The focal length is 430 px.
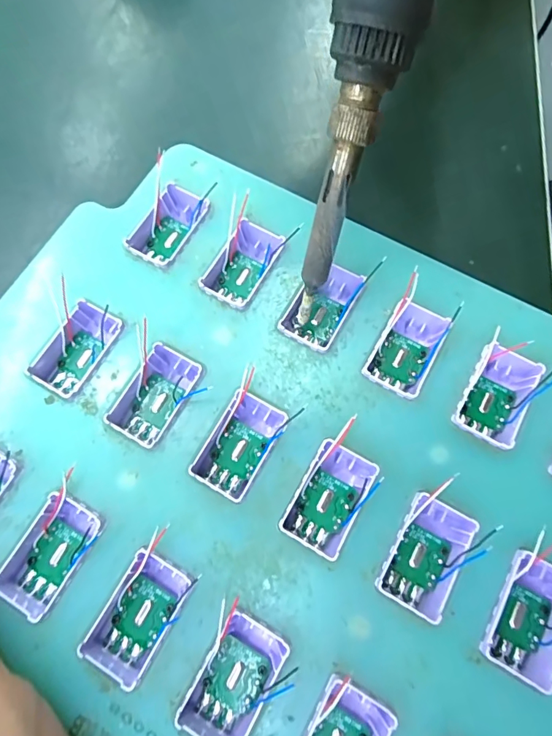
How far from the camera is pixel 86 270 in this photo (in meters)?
0.153

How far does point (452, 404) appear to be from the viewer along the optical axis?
0.457 ft

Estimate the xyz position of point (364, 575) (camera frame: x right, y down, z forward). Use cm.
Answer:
(2.6, 6.0, 12.5)

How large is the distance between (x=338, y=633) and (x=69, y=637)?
0.248ft

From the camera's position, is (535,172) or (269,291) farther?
(535,172)

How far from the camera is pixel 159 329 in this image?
5.79 inches

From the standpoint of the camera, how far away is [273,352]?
5.69 inches

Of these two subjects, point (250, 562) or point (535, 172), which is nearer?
point (250, 562)

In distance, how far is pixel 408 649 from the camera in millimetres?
119

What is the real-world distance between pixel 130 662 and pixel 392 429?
10.3 centimetres

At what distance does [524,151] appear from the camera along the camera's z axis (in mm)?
202

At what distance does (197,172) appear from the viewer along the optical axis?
0.166m

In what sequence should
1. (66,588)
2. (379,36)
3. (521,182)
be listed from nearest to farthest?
(379,36) → (66,588) → (521,182)

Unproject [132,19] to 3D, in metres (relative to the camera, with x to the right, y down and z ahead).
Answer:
(-0.090, -0.220, 0.272)

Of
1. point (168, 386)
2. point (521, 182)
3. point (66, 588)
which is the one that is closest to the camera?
point (66, 588)

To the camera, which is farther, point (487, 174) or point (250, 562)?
point (487, 174)

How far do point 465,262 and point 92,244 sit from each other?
152mm

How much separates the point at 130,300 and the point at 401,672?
14.0 cm

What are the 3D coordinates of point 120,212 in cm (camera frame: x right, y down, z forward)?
(-5.8, -5.8, 16.1)

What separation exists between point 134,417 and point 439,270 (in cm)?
11.8

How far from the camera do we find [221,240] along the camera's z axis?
15.7 cm

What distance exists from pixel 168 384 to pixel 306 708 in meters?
0.102

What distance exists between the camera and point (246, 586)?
124 millimetres
